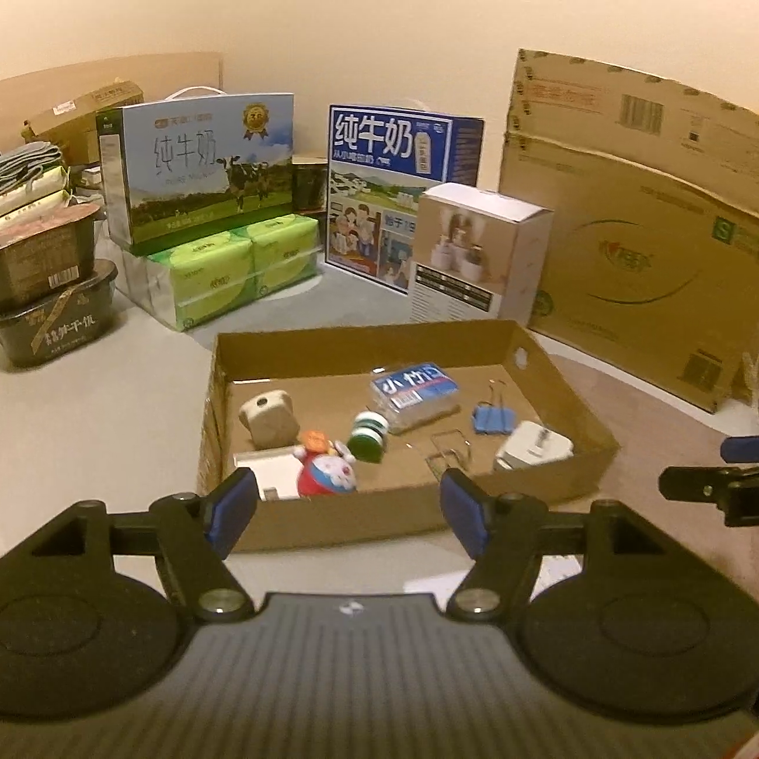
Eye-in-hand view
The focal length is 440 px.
Q: To crop away whatever lies beyond the metal clip at (449, 449), on the side opposite the tan block at (268, 415), which edge of the image would you trim, left or right?
A: Right
Q: Which direction would be a mistaken instruction for sliding from the blue binder clip at (491, 420) over to the Doraemon toy in this image, right or left?
A: Right
Q: To get the white plug adapter centred in the shot as soon as possible, should the camera turn right or left?
A: Right
